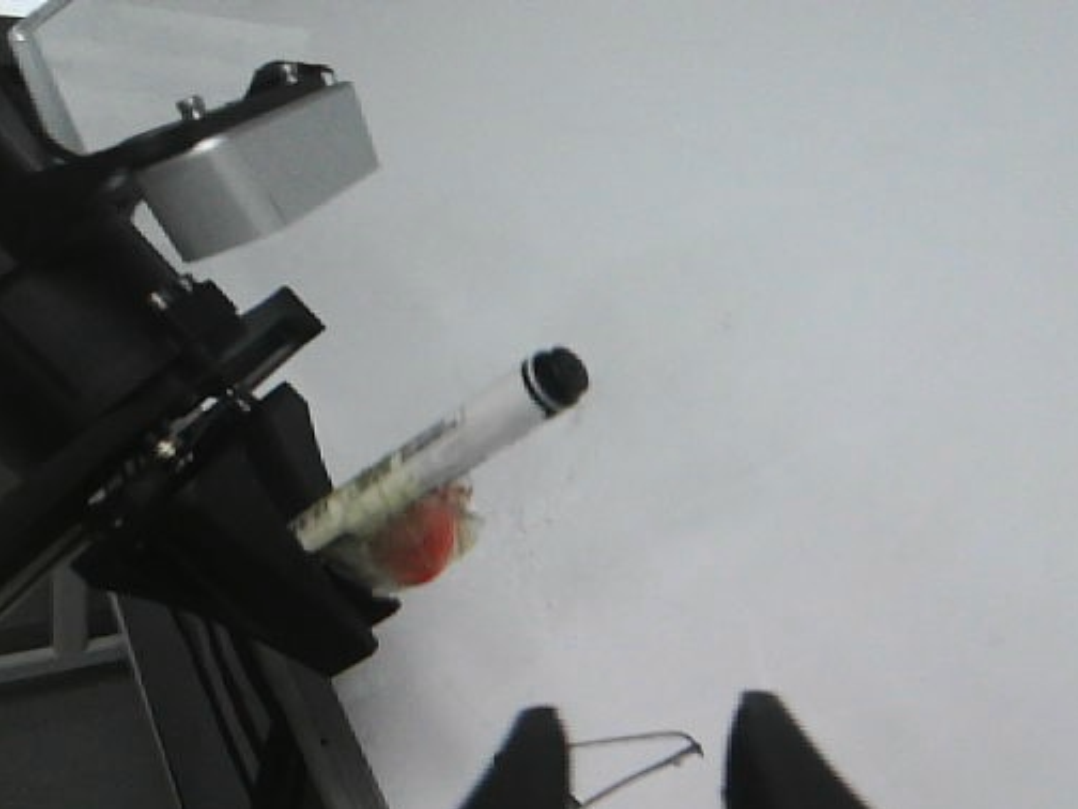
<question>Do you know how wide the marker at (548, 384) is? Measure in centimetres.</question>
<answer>1.4 centimetres.</answer>
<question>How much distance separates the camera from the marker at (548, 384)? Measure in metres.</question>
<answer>0.251 metres.</answer>
